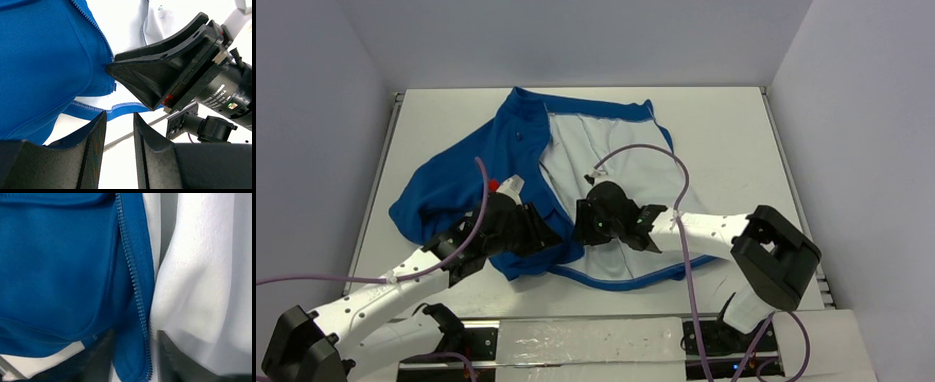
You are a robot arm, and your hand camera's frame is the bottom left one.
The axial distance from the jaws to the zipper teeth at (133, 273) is 0.024 metres.
